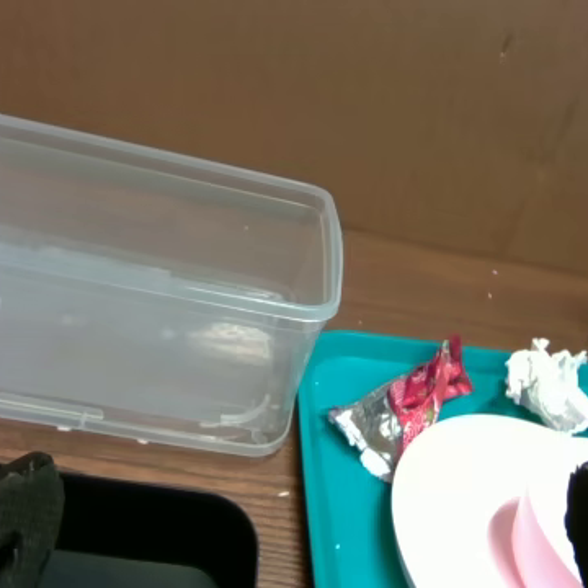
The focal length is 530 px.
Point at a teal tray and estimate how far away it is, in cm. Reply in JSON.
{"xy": [356, 358], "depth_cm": 40.9}
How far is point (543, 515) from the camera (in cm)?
26.8
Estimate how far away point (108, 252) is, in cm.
43.9
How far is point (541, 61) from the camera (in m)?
0.54
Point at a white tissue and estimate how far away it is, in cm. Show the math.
Pixel: (546, 391)
Edge pixels: (556, 353), (556, 428)
Span in pixels = 428 - 353 = 75 px
Physical span ~ 5.5 cm
Depth = focal length * physical span / span in pixels = 530 * 5.5 / 75 = 38.9 cm
